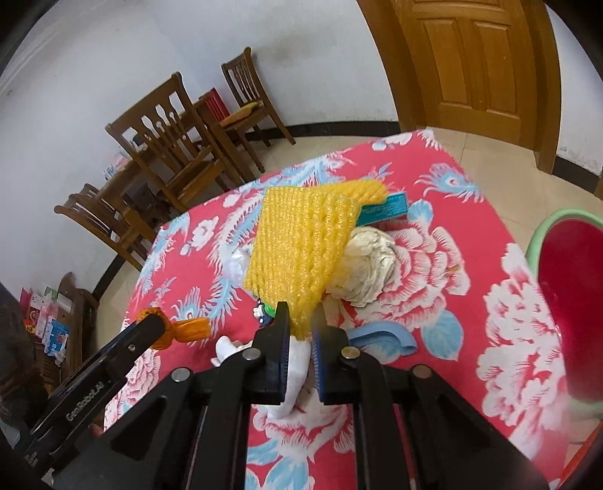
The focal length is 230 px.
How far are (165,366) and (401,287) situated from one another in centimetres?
27.9

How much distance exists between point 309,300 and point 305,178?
10.31 inches

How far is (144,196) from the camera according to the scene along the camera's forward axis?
1.526 m

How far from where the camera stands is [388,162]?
287 millimetres

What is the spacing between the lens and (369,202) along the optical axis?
16.3 cm

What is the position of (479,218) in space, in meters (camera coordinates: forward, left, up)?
(0.178, -0.180, 0.031)

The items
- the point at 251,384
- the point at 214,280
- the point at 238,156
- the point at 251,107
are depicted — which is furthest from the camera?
the point at 251,107

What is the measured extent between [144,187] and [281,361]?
243.0 cm

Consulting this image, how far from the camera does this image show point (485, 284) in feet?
0.467

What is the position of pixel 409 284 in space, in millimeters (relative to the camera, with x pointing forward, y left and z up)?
(176, -91, -28)

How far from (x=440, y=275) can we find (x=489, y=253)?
0.056 metres

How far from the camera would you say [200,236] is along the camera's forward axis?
0.367 metres

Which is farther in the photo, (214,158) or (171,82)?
(214,158)

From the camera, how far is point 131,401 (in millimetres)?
206

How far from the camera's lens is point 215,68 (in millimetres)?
1517

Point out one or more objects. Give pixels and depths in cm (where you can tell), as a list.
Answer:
- red floral tablecloth [433, 287]: 16.5 cm
- yellow foam net [302, 245]
- crumpled pale paper ball [368, 264]: 16.3 cm
- blue curved strip [381, 337]: 15.6 cm

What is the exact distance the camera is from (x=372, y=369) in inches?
2.62

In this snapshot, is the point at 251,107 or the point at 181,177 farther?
the point at 251,107
